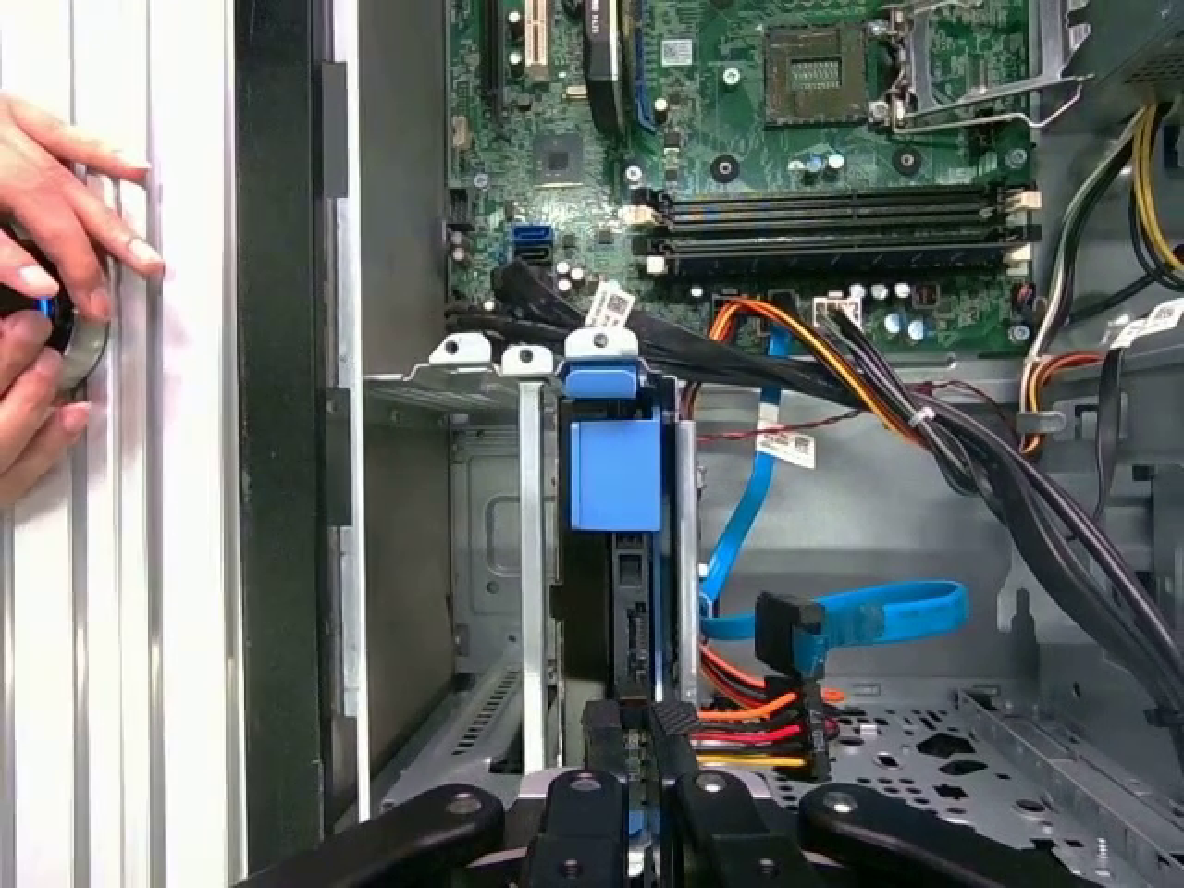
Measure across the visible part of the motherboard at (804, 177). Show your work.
Real size ~ 24.4 cm
Edge pixels: (450, 177), (1031, 177)
Size in the image = 1031 - 450 = 581 px
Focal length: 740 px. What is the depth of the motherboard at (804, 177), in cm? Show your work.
Depth = focal length * real size / size in the image = 740 * 24.4 / 581 = 31.1 cm
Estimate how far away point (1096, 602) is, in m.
0.196
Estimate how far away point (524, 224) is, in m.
0.314
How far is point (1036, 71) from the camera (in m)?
0.289
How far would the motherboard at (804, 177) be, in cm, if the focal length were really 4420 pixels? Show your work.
Depth = focal length * real size / size in the image = 4420 * 24.4 / 581 = 185.6 cm
